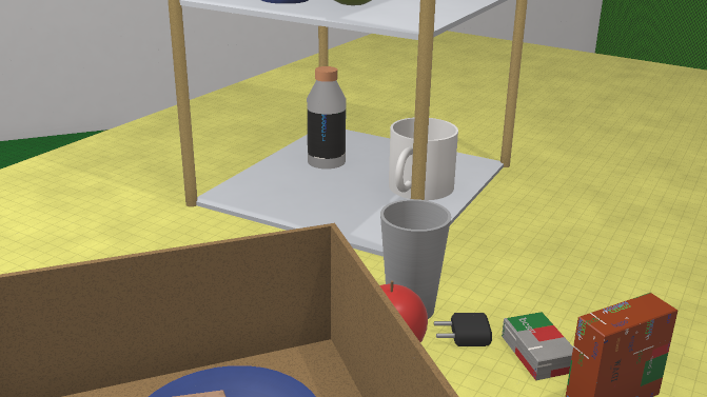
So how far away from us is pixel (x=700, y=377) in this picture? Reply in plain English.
I'd estimate 64.3 cm.
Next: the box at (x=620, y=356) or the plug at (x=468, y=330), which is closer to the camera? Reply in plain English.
It looks like the box is nearer.
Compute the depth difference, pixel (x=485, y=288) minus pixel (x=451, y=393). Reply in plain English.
Roughly 32.8 cm farther from the camera.
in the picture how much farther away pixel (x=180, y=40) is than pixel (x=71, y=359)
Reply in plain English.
Around 24.2 cm, I think.
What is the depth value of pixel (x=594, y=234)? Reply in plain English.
Approximately 88.2 cm.
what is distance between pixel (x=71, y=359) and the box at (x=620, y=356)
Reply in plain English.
My estimate is 43.3 cm.
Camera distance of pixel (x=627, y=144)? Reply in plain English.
About 115.4 cm from the camera.
